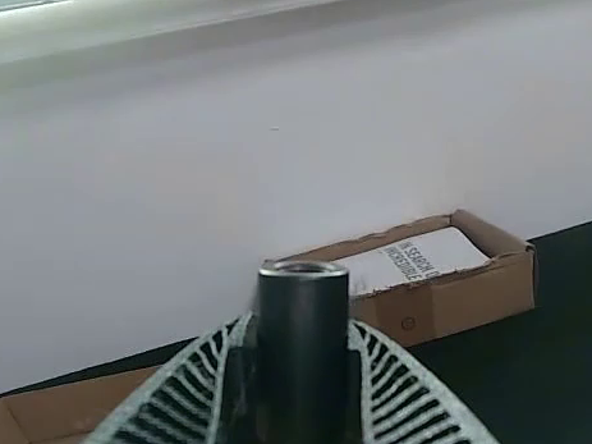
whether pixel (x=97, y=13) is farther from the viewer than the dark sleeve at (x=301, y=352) Yep.
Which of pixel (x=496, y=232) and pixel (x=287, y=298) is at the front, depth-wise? Pixel (x=287, y=298).
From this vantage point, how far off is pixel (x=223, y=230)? 49.1 cm.
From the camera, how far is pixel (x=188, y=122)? 45.9 cm.
